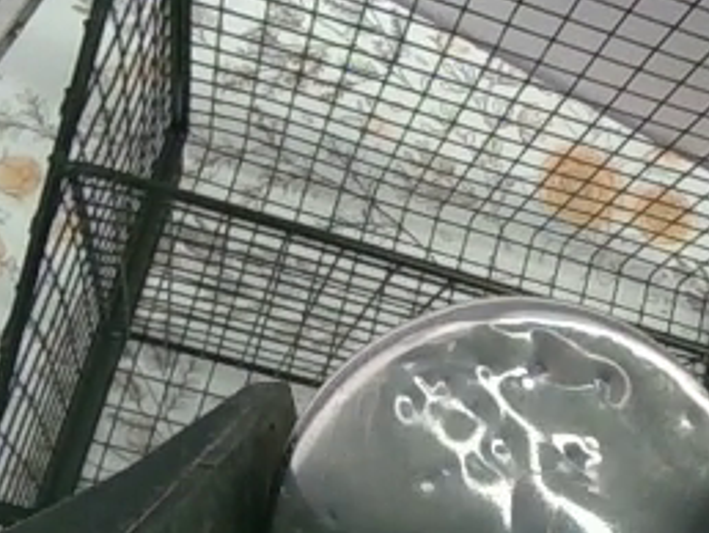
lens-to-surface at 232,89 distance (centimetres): 46.7
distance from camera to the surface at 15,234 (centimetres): 43.7
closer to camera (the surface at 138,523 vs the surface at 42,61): surface at 138,523
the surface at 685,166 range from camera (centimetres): 48.8
